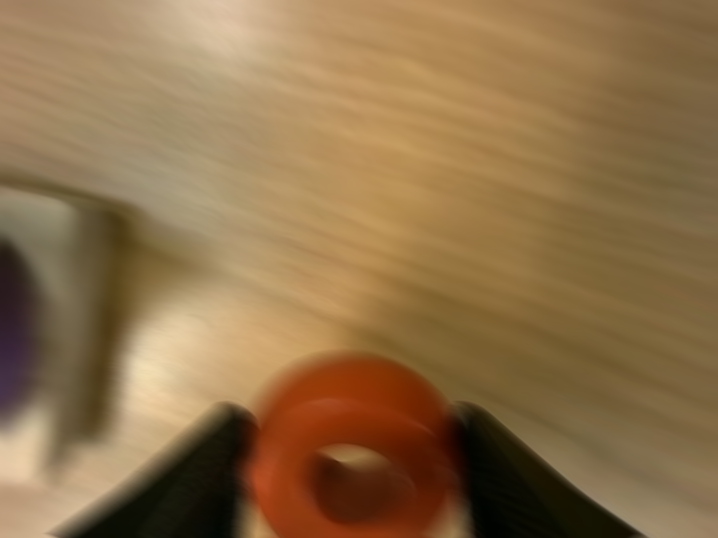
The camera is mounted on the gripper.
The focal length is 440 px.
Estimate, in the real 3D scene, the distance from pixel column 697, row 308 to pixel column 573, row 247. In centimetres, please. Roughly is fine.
4
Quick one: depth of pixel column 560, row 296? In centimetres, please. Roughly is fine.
13
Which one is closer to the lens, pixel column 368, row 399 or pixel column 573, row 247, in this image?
pixel column 368, row 399
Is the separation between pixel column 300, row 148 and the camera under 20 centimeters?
yes
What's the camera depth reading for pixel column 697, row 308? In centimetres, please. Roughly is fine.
13
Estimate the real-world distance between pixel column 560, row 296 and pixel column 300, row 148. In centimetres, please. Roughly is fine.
9
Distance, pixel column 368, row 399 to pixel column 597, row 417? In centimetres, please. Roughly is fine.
9
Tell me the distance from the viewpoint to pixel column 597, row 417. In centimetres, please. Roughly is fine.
14
